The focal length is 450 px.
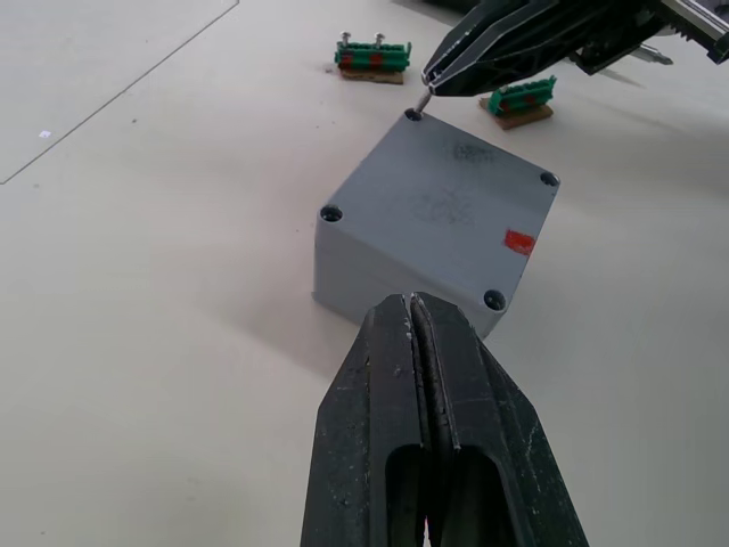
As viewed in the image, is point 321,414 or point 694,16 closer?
point 321,414

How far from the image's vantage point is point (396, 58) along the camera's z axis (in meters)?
0.276

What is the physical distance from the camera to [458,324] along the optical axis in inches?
3.04

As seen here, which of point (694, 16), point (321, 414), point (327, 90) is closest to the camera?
point (321, 414)

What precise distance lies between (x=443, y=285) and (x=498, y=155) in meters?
0.066

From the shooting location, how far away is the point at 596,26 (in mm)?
160

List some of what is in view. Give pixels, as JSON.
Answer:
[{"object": "small screw", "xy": [422, 104]}]

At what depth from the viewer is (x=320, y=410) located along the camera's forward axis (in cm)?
6.5

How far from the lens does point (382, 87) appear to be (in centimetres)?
29.0

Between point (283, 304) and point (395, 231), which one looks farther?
point (283, 304)

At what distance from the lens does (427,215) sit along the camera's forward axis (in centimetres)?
15.5

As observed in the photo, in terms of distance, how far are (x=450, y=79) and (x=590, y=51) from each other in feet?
0.180

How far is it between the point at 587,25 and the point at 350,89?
157 millimetres

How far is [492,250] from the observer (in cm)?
15.1

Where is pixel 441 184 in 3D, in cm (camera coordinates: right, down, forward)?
(2.8, -3.3, 16.4)

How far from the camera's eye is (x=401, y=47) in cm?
27.7

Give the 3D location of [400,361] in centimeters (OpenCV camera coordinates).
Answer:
(0.5, 1.4, 6.9)

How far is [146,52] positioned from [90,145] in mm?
87
